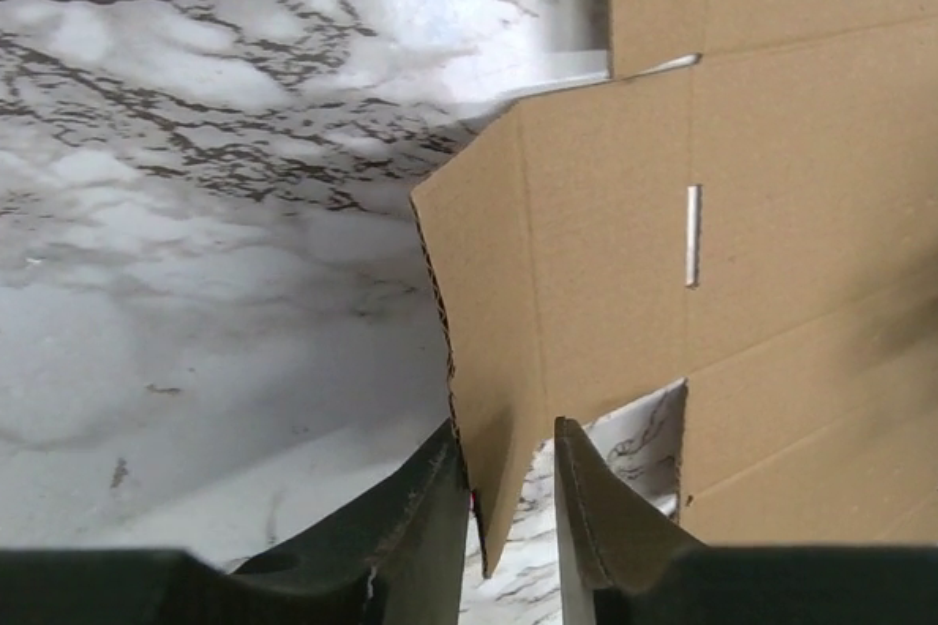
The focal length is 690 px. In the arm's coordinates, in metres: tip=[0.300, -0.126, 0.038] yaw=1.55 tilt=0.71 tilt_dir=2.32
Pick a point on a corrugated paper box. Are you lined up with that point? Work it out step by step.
Corrugated paper box: at (848, 196)
Spot straight below the gripper: (473, 399)
Gap right in the picture ≈ 0.134 m
Gap up in the picture ≈ 0.036 m
Picture right, in the arm's axes = (cos(yaw), sin(yaw)) = (cos(1.55), sin(1.55)) = (0.021, 1.000)
Picture up, in the arm's axes = (-sin(yaw), cos(yaw)) = (-1.000, 0.021)
Move = gap right * picture right + gap up * picture up = 0.134 * (0.021, 1.000) + 0.036 * (-1.000, 0.021) = (-0.033, 0.135) m
Target = tip + move = (0.300, -0.126) + (-0.033, 0.135) = (0.267, 0.009) m
Length of the move = sqrt((-0.033)^2 + 0.135^2) = 0.139 m
Lined up (within 0.02 m)? 0.139 >= 0.02, so no
